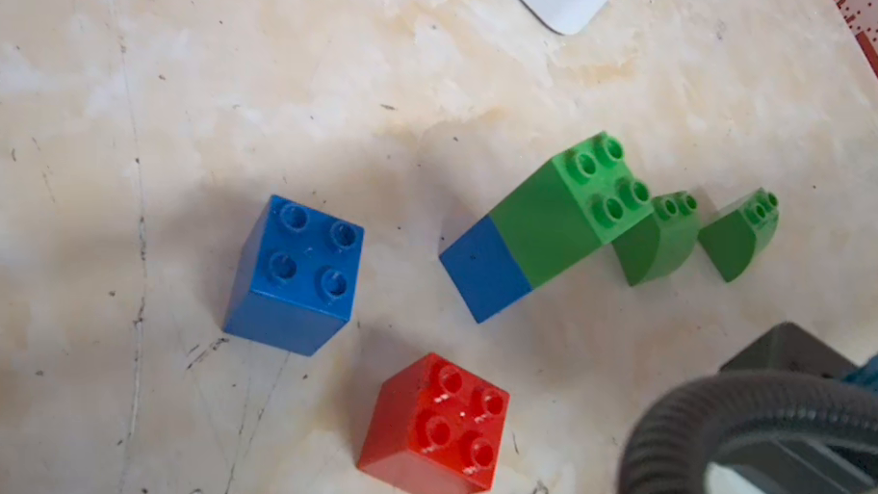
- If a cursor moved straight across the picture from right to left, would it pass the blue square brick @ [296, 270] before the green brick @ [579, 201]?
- no
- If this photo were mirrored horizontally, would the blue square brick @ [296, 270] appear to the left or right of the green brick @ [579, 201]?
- right
